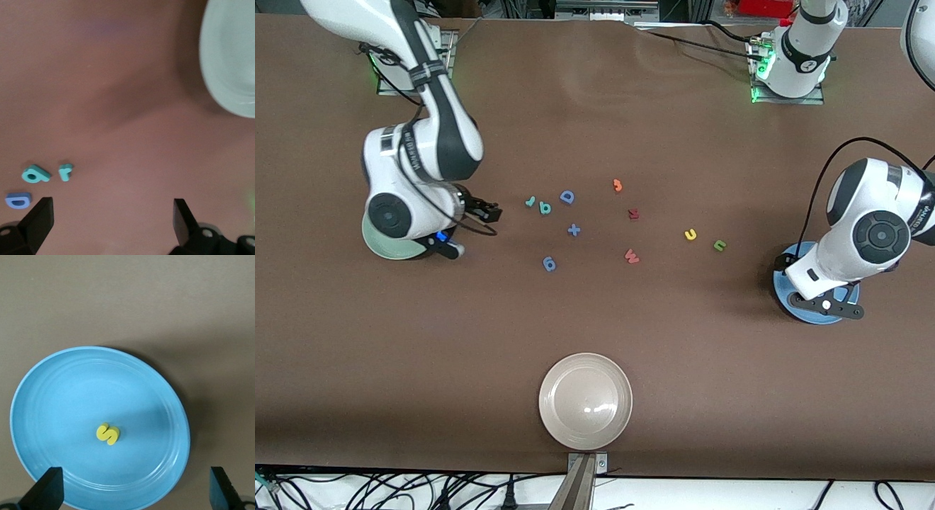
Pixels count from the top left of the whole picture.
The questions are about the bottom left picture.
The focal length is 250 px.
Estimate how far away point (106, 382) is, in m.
0.270
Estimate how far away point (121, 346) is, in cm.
26.3
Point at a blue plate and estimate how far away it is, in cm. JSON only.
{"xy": [55, 407], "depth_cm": 28.4}
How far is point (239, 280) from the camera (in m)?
0.234
